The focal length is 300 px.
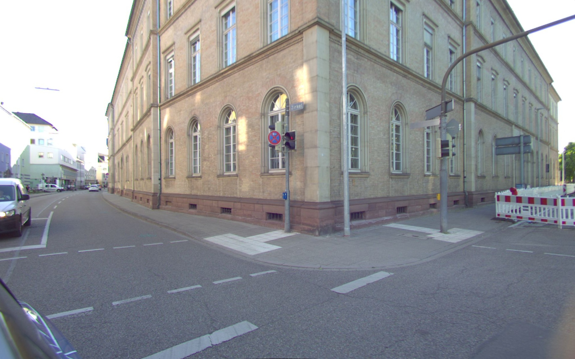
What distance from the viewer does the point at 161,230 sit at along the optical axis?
10815 millimetres

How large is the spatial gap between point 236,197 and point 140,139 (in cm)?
1457

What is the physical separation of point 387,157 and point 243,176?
17.6ft

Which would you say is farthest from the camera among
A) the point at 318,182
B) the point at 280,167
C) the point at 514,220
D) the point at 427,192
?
the point at 427,192

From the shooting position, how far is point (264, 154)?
1037 cm

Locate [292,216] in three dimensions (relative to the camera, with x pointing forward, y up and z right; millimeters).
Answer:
(9168, -1136, 287)

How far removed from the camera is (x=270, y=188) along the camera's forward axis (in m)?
10.1

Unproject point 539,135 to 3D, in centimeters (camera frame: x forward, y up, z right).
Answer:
(3018, 428, 2589)

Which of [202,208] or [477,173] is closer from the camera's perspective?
[202,208]

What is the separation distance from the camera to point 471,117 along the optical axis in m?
16.6

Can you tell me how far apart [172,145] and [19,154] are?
51.8m

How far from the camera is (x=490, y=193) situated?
19.0 metres

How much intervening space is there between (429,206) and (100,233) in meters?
13.0

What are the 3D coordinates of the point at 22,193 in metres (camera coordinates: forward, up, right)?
(10.55, -0.51, -9.21)

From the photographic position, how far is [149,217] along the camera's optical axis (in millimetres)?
14028

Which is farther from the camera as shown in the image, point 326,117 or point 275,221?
point 275,221

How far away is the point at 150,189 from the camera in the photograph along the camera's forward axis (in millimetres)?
18587

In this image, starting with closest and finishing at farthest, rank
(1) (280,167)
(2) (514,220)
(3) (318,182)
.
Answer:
1. (3) (318,182)
2. (1) (280,167)
3. (2) (514,220)

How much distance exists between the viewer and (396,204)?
1129cm

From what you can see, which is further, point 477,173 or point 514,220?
point 477,173

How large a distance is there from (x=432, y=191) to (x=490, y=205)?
7.58 m

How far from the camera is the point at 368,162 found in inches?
403

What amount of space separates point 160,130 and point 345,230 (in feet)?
43.1
